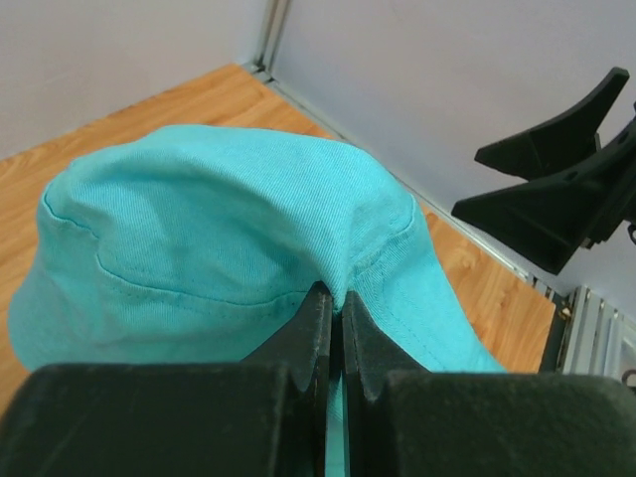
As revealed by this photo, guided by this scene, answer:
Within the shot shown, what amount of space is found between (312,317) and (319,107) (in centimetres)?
78.8

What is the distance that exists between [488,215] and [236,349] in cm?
20.7

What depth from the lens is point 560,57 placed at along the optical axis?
577 millimetres

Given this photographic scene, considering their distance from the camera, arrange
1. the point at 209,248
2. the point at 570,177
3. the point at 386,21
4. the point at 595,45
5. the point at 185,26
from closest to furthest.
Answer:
1. the point at 209,248
2. the point at 570,177
3. the point at 595,45
4. the point at 185,26
5. the point at 386,21

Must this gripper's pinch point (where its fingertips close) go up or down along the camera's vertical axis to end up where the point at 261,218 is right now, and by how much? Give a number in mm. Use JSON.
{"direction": "up", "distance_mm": 26}

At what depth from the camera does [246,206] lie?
133mm

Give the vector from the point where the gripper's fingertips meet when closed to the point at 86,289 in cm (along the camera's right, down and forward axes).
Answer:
(-8.7, -0.2, 0.2)

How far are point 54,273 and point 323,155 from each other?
4.13 inches

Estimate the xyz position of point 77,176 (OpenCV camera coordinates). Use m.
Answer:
(-0.081, -0.021, 0.148)

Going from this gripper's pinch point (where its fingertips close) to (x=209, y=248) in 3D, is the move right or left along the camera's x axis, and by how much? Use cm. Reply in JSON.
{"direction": "left", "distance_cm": 4.2}

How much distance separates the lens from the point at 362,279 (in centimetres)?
14.7

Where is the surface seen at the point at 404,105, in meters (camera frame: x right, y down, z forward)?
(0.153, -0.232, 0.746)

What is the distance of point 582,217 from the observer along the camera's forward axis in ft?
0.82

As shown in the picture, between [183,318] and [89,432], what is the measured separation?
0.12 meters

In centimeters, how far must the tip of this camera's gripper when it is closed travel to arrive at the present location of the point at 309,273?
2.2

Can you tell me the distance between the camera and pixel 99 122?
603 mm

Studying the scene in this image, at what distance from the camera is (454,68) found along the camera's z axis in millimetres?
665

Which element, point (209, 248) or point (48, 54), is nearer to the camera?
point (209, 248)

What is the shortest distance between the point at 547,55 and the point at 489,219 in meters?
0.44

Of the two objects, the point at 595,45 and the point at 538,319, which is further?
the point at 538,319

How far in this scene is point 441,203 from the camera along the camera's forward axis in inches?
31.84

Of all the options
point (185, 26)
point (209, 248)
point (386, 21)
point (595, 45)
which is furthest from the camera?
point (386, 21)

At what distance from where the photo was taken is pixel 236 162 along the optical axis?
13.6cm

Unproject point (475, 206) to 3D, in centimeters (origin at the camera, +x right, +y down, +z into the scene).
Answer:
(10.7, -2.2, 28.6)

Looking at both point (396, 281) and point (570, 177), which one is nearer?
point (396, 281)

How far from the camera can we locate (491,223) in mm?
285

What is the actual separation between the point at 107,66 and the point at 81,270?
0.51 m
